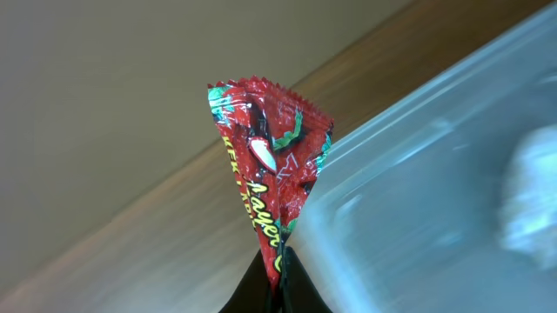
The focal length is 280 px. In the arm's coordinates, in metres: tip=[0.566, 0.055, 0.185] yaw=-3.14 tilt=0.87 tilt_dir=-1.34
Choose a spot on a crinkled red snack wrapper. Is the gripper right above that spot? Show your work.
Crinkled red snack wrapper: at (271, 156)
Spot straight below the gripper: (328, 271)
Offset right in the image ~ 0.009 m (measured in the arm's xy plane; from this camera angle, the point appears left of the landing spot)
Offset up in the image ~ 0.021 m
Image right, in the arm's axes = (cos(yaw), sin(yaw)) = (cos(-3.14), sin(-3.14)) = (-1.000, -0.002)
Image up, in the arm's axes = (-sin(yaw), cos(yaw)) = (0.002, -1.000)
Move = offset right * image right + offset up * image up = 0.009 * (-1.000, -0.002) + 0.021 * (0.002, -1.000) = (-0.009, -0.021) m
Target = tip + move = (0.566, 0.055) + (-0.009, -0.021) = (0.557, 0.034) m
Length of the move = sqrt((-0.009)**2 + (-0.021)**2) = 0.023 m
Lined up (within 0.02 m)? 0.023 >= 0.02, so no
